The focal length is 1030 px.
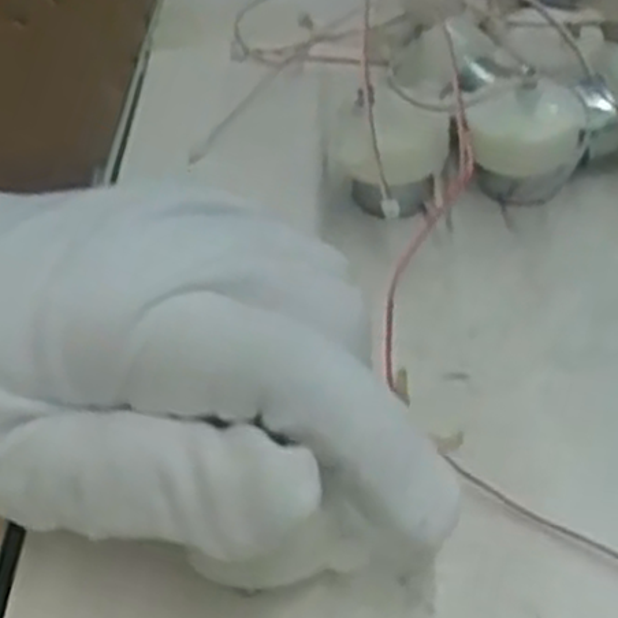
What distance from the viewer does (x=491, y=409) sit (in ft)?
0.79

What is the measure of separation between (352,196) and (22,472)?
141 millimetres

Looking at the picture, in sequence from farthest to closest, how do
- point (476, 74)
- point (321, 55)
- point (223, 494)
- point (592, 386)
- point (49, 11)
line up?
point (49, 11) → point (321, 55) → point (476, 74) → point (592, 386) → point (223, 494)

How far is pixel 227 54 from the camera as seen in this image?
0.36 meters

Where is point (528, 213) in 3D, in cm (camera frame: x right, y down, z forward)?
(6.3, -2.7, 29.8)

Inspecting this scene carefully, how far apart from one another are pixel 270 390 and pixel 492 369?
8.3 centimetres

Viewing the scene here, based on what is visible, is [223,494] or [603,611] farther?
[603,611]

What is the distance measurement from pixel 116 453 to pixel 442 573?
0.235ft

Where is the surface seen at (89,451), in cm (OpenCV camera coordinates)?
(-4.1, 2.7, 19.2)

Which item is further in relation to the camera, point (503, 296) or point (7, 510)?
point (503, 296)

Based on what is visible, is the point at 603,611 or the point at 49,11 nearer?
the point at 603,611

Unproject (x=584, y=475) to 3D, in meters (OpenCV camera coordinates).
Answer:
(0.066, 0.040, 0.243)

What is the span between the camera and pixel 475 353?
10.12 inches

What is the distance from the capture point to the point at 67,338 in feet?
0.65

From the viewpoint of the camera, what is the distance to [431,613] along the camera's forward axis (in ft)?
0.67

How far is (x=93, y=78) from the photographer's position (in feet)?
2.37

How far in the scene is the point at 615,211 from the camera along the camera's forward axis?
0.971 ft

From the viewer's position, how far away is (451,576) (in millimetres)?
209

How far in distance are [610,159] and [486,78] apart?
0.04 metres

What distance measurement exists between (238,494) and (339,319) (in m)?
0.04

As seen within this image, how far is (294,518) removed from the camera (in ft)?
0.58

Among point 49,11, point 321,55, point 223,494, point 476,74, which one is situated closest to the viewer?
point 223,494
